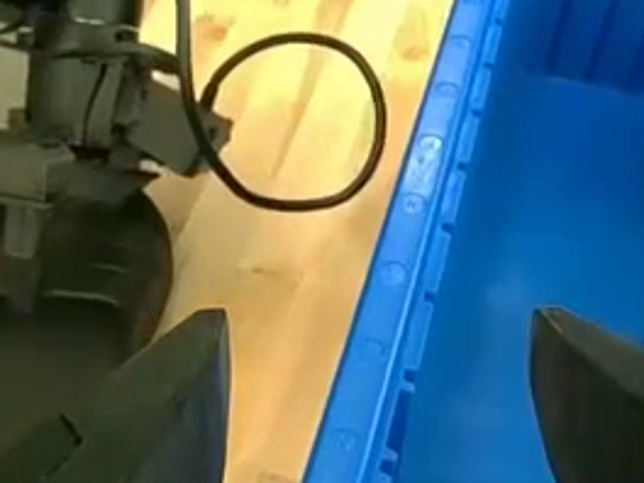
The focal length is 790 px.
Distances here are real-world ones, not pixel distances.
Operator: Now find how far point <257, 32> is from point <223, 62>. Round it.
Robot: 2 inches
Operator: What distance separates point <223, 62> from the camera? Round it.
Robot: 26 inches
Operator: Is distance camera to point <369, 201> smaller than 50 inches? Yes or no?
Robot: yes
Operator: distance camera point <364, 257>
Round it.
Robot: 21 inches
